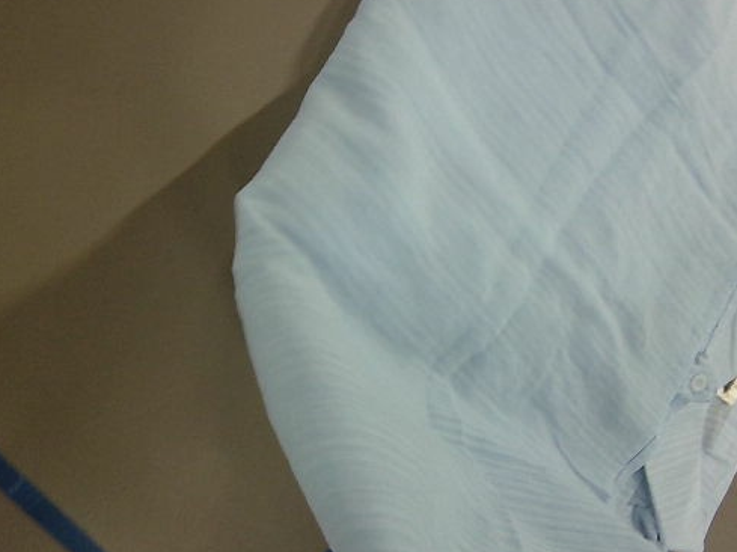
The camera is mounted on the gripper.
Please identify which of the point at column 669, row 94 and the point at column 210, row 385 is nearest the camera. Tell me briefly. Should be the point at column 210, row 385.
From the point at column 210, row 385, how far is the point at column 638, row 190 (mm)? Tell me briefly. About 265 mm, straight-line.
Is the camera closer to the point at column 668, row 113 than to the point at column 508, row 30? no
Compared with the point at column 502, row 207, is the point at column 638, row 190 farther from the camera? yes
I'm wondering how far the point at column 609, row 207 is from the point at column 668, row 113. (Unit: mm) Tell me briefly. Roughly 69 mm.
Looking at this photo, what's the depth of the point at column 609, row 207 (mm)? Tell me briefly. Maybe 400 mm.
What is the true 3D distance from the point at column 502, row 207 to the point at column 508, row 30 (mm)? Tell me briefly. About 88 mm.
